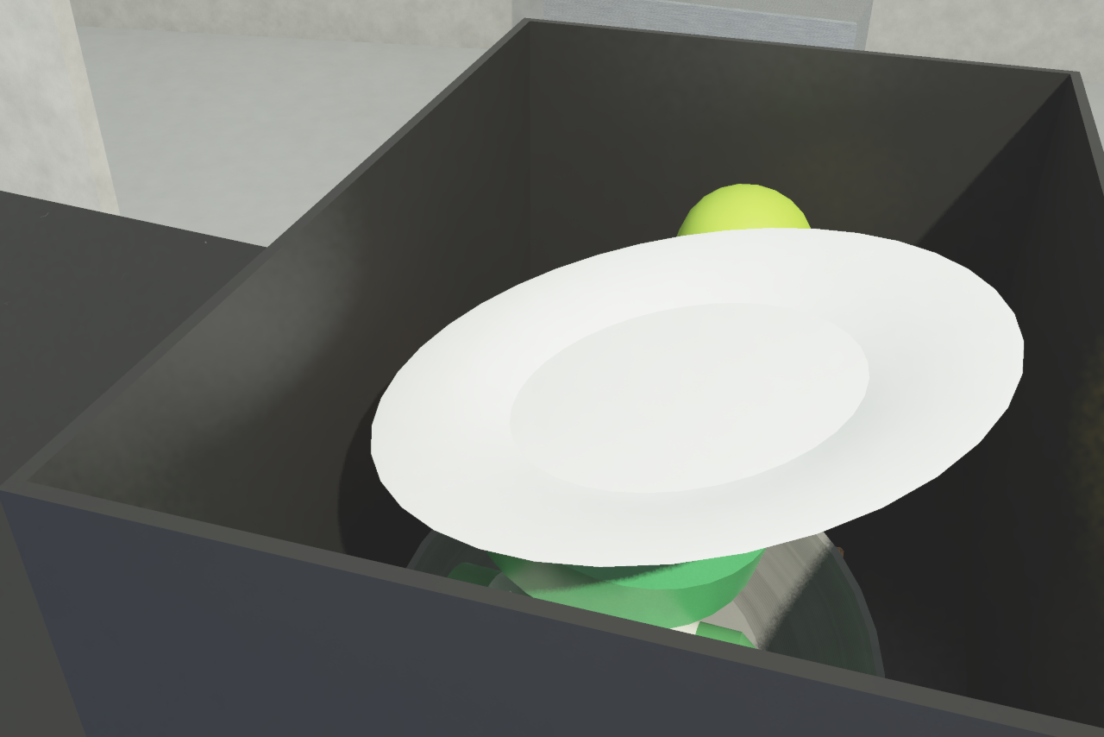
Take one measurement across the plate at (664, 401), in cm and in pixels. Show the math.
Physical size ≈ 20.2 cm
Edges: (371, 446), (1023, 347)
Size in the image = sqrt((1023 - 371)^2 + (446 - 347)^2) = 659 px
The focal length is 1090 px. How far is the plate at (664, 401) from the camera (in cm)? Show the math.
Depth = focal length * physical size / size in the image = 1090 * 20.2 / 659 = 33.4 cm
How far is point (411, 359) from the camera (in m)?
0.403
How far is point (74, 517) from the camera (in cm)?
24.0
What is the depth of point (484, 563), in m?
0.438
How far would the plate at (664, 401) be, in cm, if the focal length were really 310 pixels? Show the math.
Depth = focal length * physical size / size in the image = 310 * 20.2 / 659 = 9.5 cm
